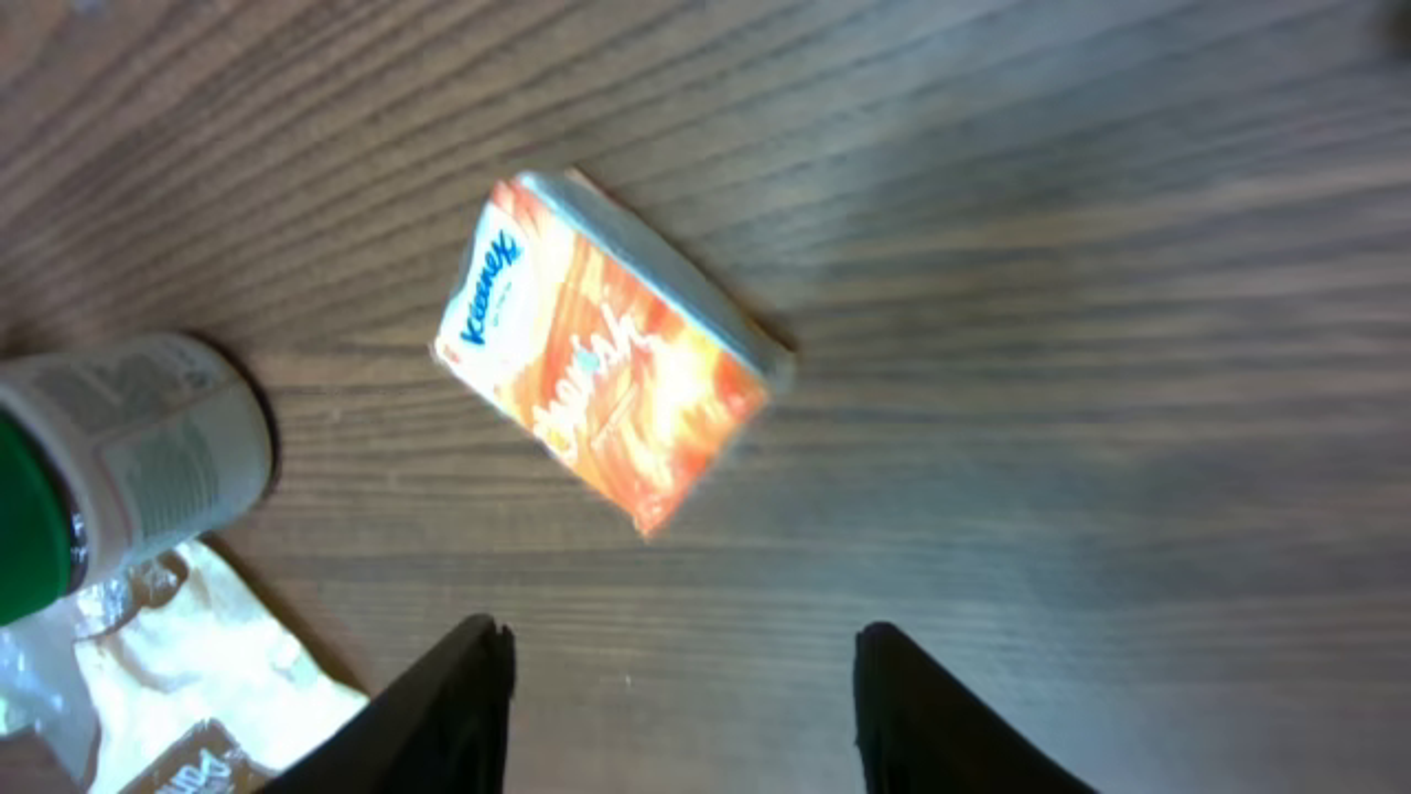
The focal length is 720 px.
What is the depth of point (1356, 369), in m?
0.14
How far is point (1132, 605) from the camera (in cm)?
16.3
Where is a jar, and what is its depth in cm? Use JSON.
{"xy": [135, 426], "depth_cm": 19.6}
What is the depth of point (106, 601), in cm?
25.4
